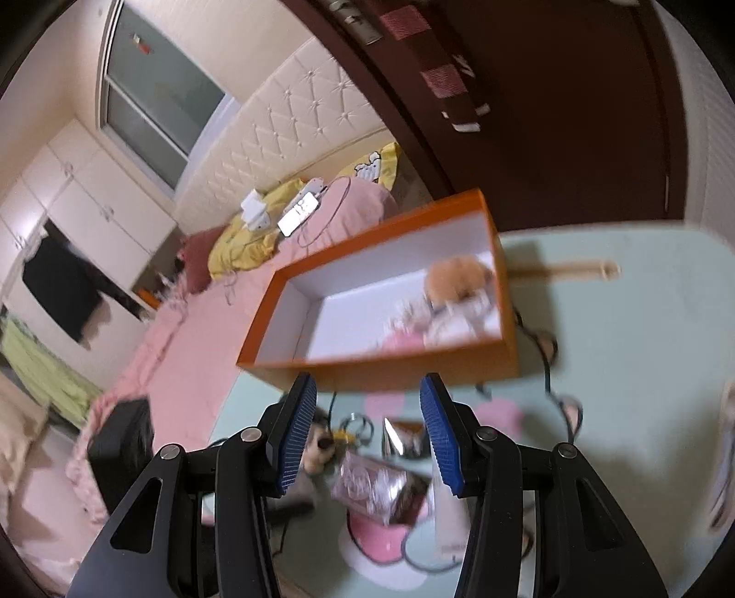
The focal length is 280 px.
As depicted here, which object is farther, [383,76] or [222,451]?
[383,76]

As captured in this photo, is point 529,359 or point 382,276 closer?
point 529,359

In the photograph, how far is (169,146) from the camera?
1.005 m

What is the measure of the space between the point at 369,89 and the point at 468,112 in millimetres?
261

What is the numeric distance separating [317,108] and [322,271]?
2.086 feet

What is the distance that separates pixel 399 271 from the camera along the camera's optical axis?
26.5cm

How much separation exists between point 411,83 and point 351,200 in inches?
13.01

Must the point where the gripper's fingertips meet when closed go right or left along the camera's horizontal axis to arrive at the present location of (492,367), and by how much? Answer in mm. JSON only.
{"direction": "right", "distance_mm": 68}

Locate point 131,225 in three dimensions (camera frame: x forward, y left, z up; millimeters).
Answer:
(1431, 1667, 590)

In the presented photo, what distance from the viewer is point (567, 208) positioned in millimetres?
607

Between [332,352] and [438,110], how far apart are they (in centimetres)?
62.4

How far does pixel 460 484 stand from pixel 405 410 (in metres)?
0.129

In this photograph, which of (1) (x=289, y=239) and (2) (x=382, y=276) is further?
(1) (x=289, y=239)

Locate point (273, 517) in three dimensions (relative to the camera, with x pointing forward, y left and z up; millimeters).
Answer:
(187, 80, -182)

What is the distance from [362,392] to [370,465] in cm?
6.5

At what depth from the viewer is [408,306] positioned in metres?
0.237

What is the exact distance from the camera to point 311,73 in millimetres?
539

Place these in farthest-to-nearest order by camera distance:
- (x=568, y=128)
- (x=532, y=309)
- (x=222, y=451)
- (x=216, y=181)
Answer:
(x=216, y=181)
(x=568, y=128)
(x=532, y=309)
(x=222, y=451)

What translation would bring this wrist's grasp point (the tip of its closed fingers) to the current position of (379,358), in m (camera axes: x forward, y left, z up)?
(0.018, -0.006, 0.010)

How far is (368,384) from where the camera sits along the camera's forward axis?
194 millimetres

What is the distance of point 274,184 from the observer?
1.013 metres

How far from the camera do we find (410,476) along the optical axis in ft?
0.470

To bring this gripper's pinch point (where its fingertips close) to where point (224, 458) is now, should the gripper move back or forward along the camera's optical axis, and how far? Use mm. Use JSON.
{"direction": "back", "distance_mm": 68}

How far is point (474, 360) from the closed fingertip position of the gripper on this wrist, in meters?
0.056

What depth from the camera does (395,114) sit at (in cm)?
58.1

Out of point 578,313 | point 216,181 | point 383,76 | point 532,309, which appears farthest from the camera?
point 216,181

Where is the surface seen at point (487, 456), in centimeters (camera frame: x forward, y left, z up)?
(6.7, -3.4, -4.1)
